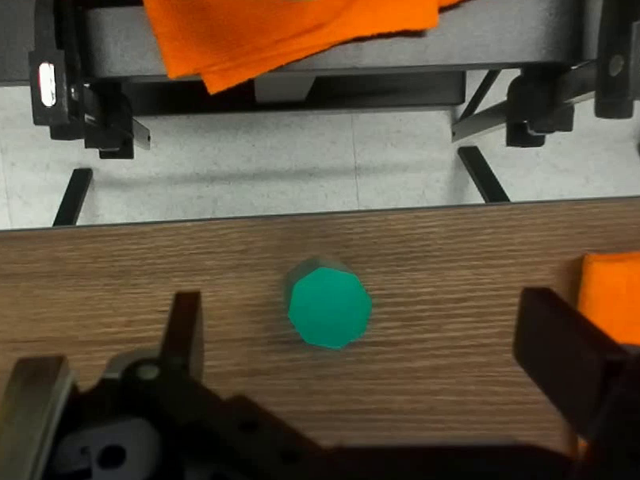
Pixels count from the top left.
distance camera to the point at (106, 241): 31 cm
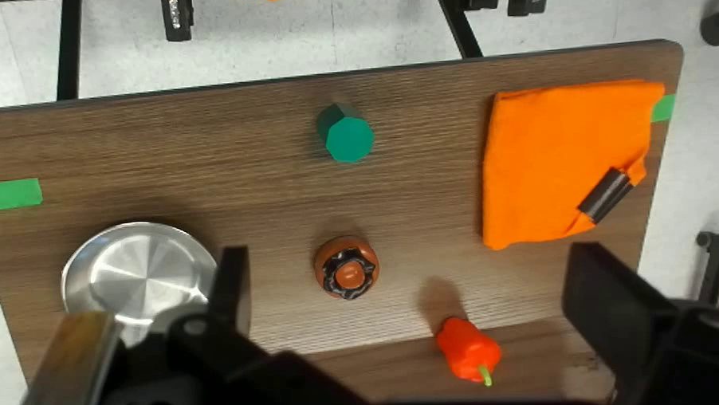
distance camera to the point at (401, 309): 61 cm
